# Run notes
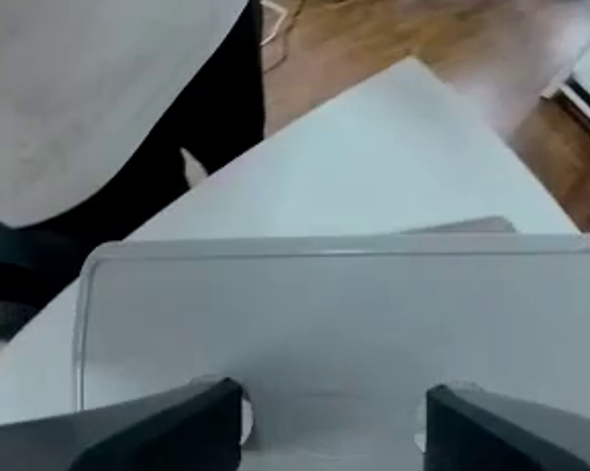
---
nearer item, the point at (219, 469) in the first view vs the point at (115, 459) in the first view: the point at (115, 459) in the first view
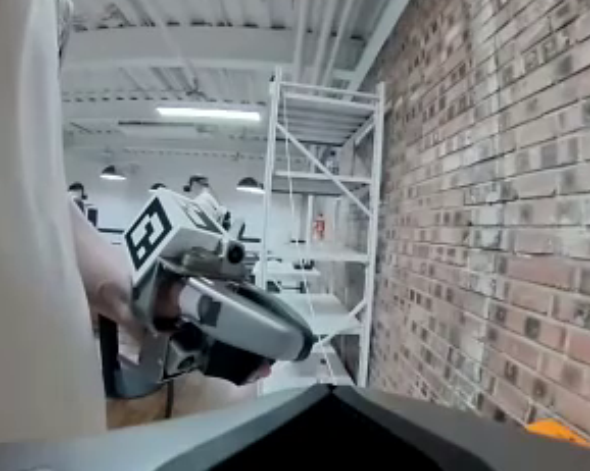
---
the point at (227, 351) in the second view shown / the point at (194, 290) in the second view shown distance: 6.1 cm
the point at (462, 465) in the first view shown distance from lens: 5.6 cm
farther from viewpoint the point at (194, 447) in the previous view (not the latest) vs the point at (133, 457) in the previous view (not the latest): the point at (194, 447) in the previous view (not the latest)
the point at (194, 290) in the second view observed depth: 22.1 cm
